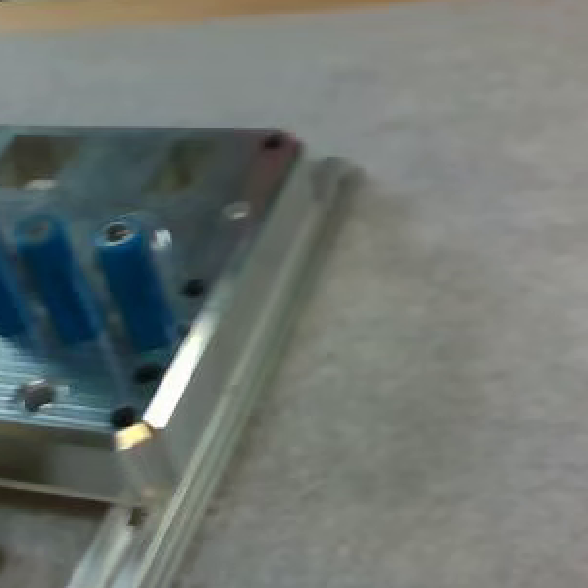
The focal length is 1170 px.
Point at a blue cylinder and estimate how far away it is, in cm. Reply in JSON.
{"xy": [41, 238], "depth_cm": 39.3}
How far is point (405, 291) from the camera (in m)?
0.501
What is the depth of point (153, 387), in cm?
40.9
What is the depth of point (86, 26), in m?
0.753
